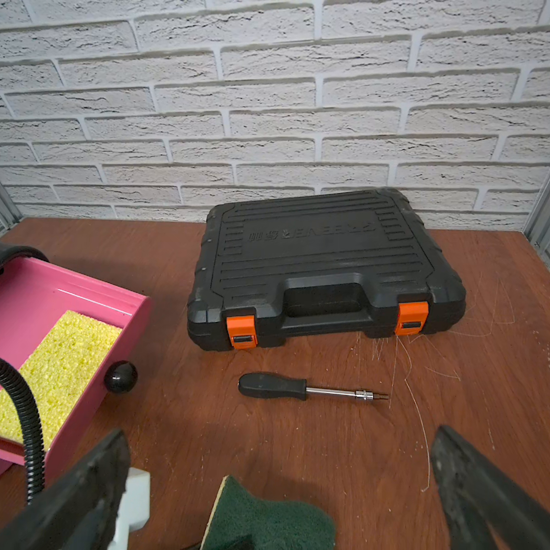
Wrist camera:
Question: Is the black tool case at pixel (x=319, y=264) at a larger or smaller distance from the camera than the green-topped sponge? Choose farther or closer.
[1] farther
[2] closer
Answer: 1

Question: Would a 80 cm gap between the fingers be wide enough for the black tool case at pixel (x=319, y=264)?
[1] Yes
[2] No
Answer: 1

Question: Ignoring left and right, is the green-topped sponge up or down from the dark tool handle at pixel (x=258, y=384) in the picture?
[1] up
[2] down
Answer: 2

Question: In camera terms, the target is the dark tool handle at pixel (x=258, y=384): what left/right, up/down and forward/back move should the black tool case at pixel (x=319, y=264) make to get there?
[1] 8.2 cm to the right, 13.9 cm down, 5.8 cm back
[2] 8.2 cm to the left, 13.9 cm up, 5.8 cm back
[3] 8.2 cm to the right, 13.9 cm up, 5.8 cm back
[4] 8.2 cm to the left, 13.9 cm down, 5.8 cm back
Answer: 4

